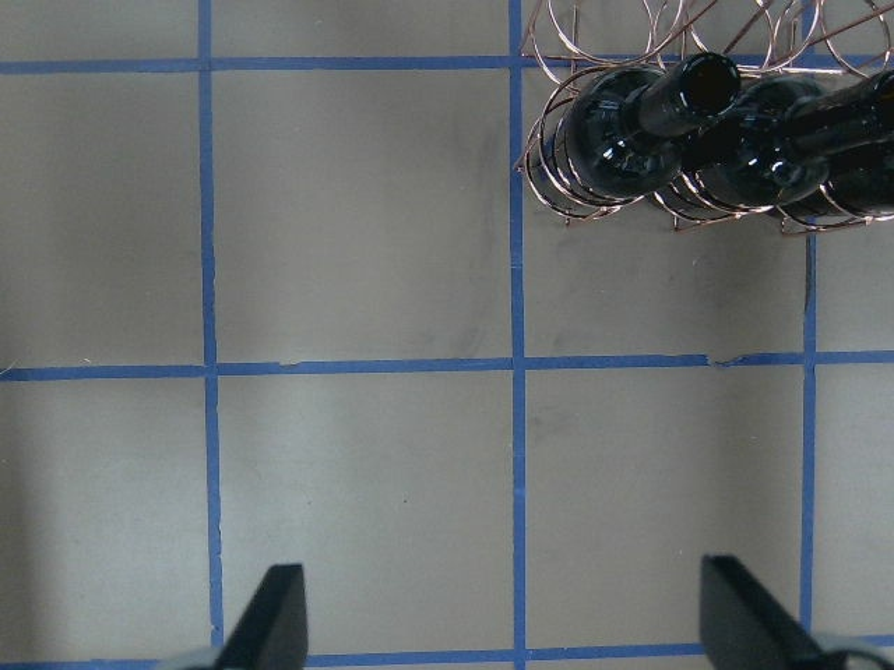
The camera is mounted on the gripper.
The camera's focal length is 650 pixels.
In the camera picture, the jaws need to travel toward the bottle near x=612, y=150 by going up.
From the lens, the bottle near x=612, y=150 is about 33.9 centimeters away.
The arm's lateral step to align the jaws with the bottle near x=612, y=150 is 7.3 centimeters to the right.
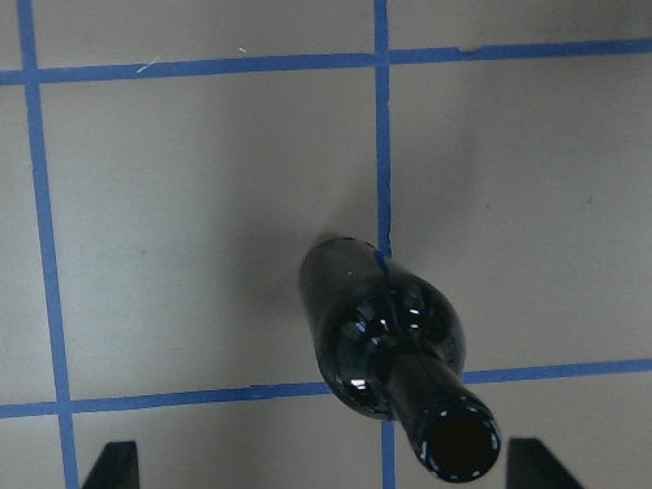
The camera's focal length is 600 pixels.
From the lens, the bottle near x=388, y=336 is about 27.1 centimeters away.
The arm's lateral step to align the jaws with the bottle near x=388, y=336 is 4.0 centimeters to the right.
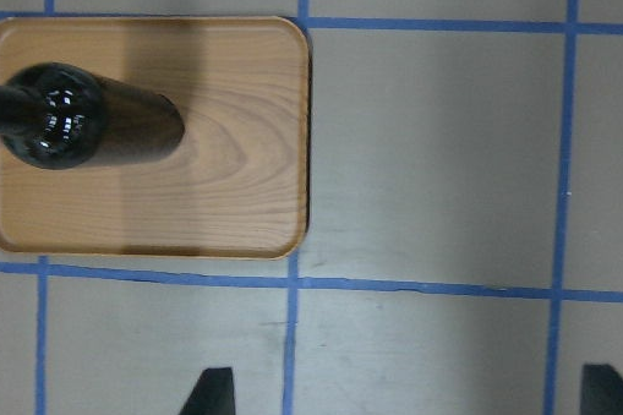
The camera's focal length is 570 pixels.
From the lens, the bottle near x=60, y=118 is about 35.3 centimeters away.
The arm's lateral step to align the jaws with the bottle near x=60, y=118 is 19.9 centimeters to the left.
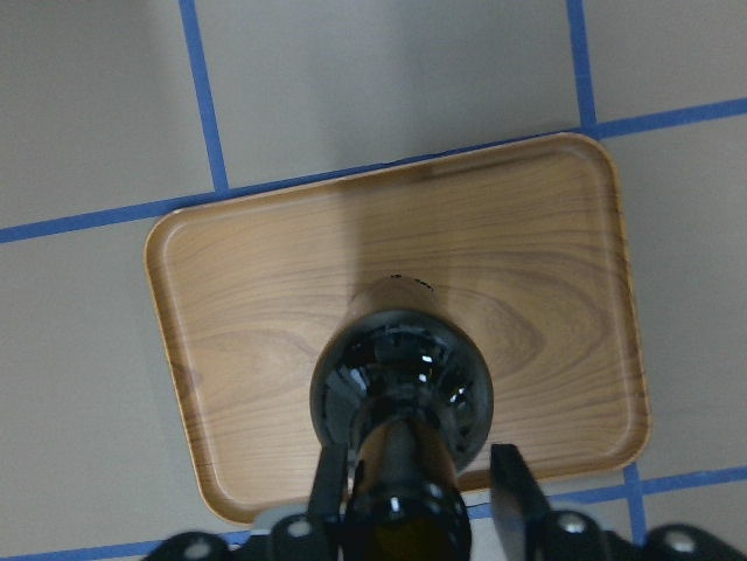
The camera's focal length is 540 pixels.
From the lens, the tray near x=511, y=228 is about 35.2 centimeters away.
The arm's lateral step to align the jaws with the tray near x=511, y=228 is 7.5 centimeters to the right.
